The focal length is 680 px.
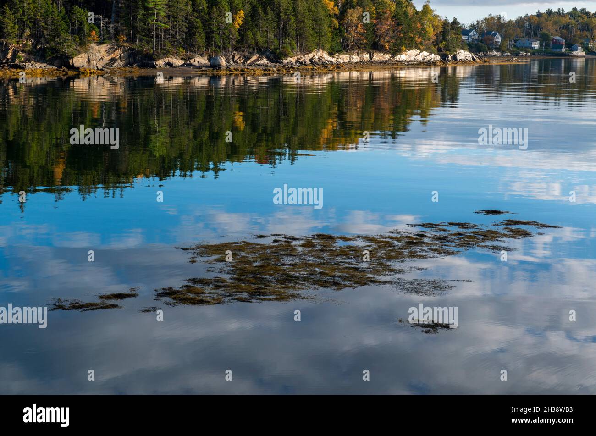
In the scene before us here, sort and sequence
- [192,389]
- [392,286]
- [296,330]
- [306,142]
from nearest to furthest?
1. [192,389]
2. [296,330]
3. [392,286]
4. [306,142]

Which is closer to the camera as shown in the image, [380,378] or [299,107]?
[380,378]

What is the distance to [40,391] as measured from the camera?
9500 millimetres

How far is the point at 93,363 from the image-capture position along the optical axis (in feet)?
33.7

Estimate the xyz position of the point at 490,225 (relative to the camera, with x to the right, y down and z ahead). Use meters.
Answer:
(5.24, 0.20, 18.58)

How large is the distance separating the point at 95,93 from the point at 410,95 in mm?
30860

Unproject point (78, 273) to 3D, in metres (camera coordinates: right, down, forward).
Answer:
(-4.57, 1.16, 14.21)

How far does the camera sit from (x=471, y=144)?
34.1 metres

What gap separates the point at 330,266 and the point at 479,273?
318 centimetres

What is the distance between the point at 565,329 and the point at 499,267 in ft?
10.8

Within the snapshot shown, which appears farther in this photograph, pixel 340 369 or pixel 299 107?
pixel 299 107

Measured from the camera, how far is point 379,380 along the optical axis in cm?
996

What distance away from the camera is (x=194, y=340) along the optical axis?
36.5 feet

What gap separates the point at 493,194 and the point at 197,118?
24.7 meters

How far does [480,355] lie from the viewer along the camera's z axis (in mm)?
10750

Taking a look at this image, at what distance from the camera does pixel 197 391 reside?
9.57 metres

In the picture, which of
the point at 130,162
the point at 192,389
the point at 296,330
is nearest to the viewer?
the point at 192,389

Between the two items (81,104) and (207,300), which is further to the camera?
(81,104)

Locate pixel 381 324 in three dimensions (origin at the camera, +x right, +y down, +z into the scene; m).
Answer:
(1.44, 1.84, 11.84)

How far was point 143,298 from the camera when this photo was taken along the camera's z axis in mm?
12859

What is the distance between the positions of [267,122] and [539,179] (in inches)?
802

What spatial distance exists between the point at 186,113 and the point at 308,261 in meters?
32.0

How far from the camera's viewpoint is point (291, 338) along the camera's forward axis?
1127cm
